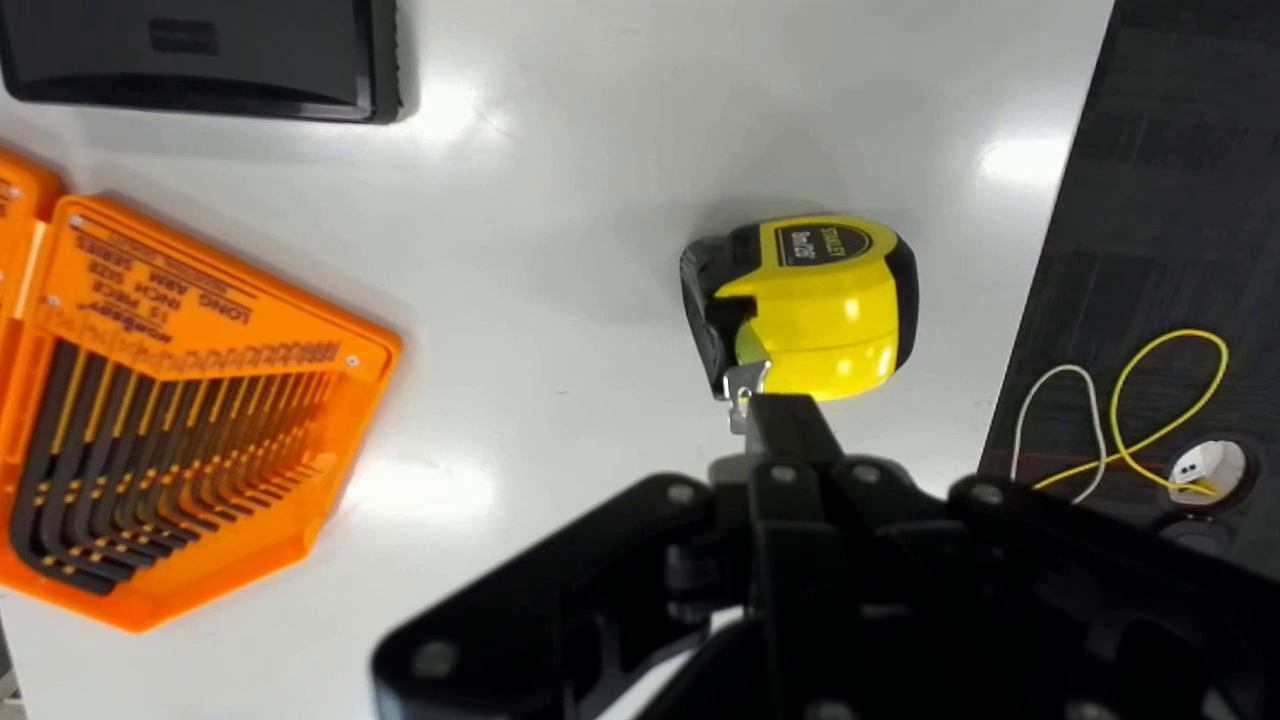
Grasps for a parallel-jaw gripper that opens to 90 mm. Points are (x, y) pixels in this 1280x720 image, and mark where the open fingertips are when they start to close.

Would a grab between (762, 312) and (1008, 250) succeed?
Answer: No

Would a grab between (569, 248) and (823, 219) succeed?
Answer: No

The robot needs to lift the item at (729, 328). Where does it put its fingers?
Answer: [[792, 416], [810, 198]]

